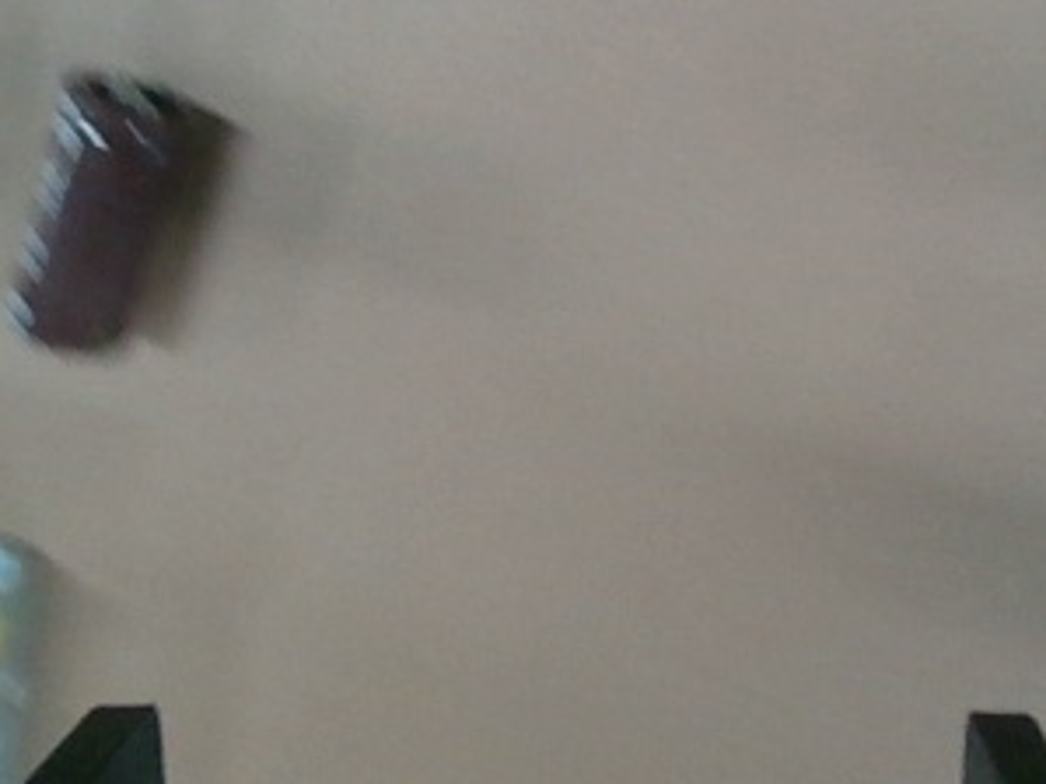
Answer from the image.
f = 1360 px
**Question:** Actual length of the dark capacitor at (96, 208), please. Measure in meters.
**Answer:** ~0.065 meters

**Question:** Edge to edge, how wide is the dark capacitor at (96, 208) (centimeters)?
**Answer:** ~2.6 centimeters

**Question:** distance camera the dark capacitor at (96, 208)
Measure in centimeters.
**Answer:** ~30.4 centimeters

